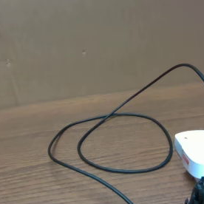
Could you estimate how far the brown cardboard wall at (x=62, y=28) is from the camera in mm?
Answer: Around 566 mm.
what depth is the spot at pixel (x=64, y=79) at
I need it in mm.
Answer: Around 617 mm.
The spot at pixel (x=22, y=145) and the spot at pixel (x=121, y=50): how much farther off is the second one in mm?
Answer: Around 155 mm.
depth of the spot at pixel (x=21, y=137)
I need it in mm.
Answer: Around 476 mm.
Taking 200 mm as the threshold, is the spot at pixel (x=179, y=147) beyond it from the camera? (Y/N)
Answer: Y.
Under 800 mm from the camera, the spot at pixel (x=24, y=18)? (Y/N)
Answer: Y.
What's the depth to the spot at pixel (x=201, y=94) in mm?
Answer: Around 574 mm.
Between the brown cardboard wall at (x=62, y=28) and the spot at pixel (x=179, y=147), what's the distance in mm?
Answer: Around 380 mm.
